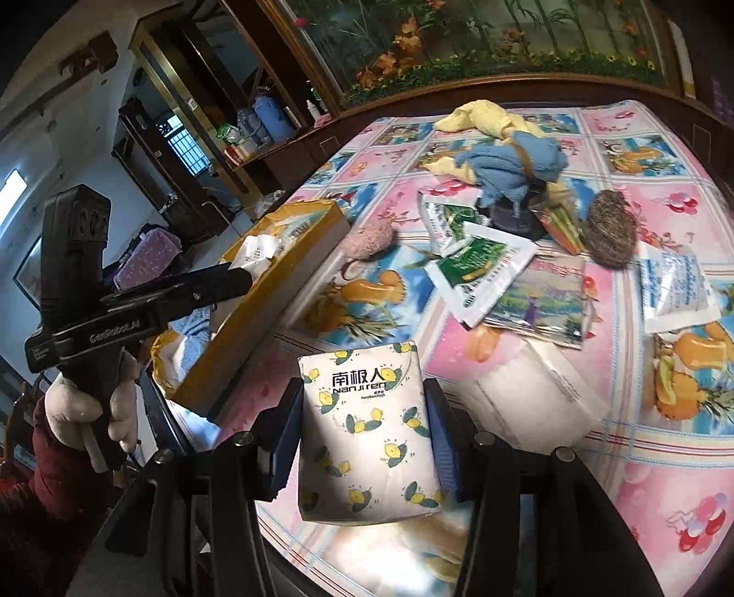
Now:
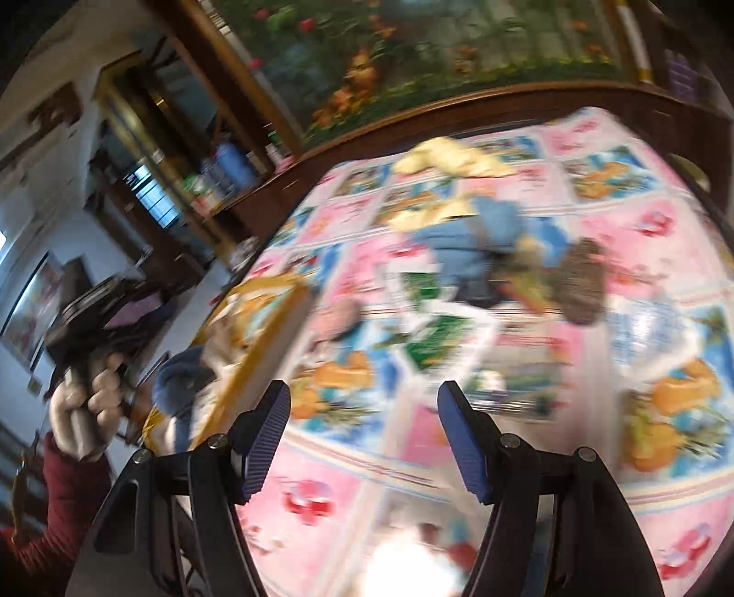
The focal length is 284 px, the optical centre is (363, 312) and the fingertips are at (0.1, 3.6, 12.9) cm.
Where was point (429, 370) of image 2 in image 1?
[462, 286]
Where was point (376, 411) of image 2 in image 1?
[404, 325]
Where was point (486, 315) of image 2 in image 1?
[521, 241]
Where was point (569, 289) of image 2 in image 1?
[601, 226]
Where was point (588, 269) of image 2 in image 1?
[621, 214]
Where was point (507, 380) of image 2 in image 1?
[539, 302]
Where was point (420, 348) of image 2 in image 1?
[455, 264]
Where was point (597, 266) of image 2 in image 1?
[628, 216]
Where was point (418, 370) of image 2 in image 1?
[451, 286]
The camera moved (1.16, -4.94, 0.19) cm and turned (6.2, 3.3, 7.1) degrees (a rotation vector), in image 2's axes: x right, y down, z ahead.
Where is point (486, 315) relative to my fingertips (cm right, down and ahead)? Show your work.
Same point in image 1: (521, 241)
Lens distortion: too large to triangulate
Depth by eye ≈ 19.7 cm
Right of the camera ≈ 9.1 cm
Down from the camera ≈ 0.2 cm
Offset = (right, down, depth) − fingertips = (9.1, 0.2, 19.7) − (0.1, 3.6, 12.9) = (9.0, -3.4, 6.8) cm
Is that point where the fingertips would close? no
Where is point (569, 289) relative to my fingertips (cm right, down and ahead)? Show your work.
Same point in image 1: (601, 226)
Lens distortion: too large to triangulate
Depth by eye ≈ 15.8 cm
Right of the camera ≈ 14.2 cm
Down from the camera ≈ -1.6 cm
Offset = (right, down, depth) − fingertips = (14.2, -1.6, 15.8) − (0.1, 3.6, 12.9) = (14.1, -5.2, 2.9) cm
Is that point where the fingertips would close? no
